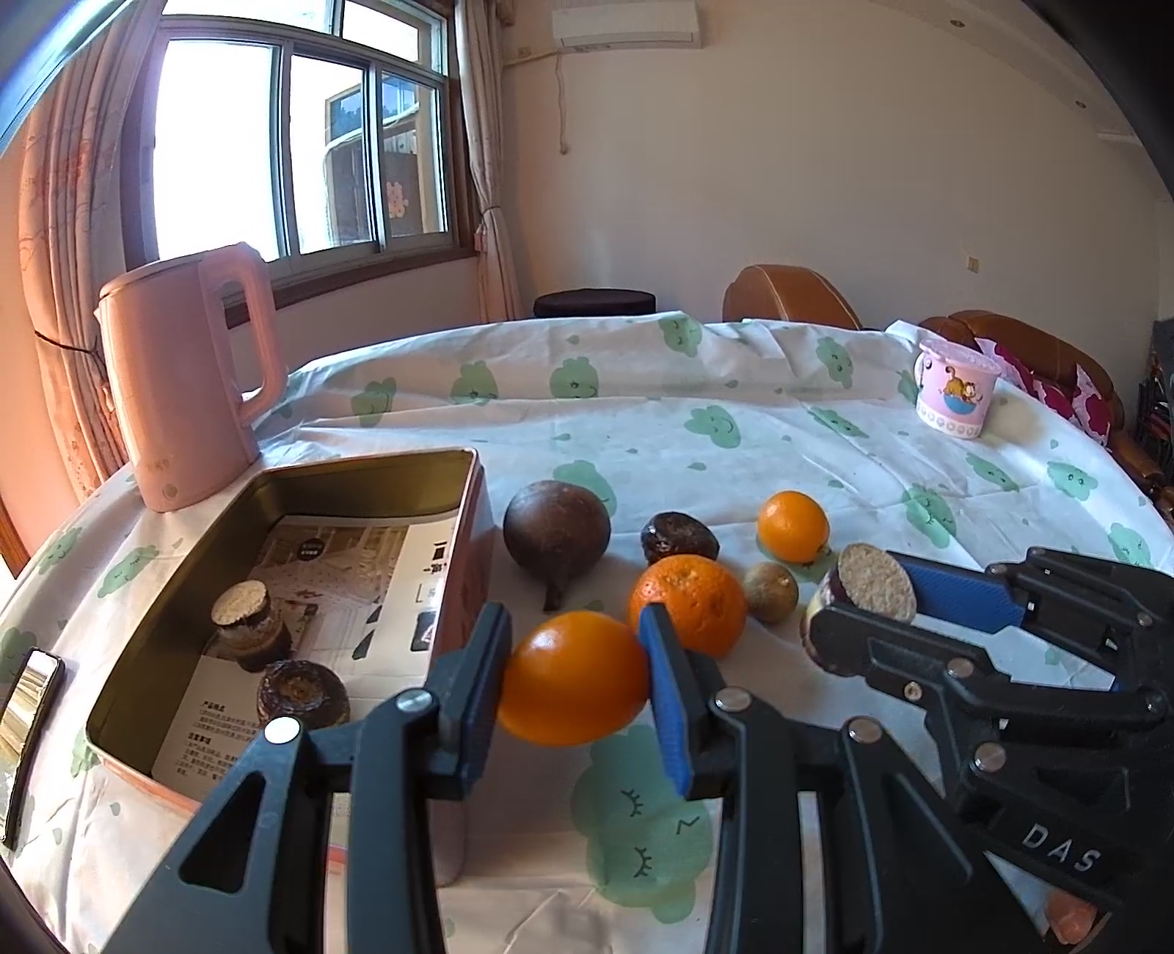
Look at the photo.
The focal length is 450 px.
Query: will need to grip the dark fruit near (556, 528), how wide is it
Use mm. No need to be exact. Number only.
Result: 46
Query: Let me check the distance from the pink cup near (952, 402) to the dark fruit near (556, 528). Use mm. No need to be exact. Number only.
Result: 433
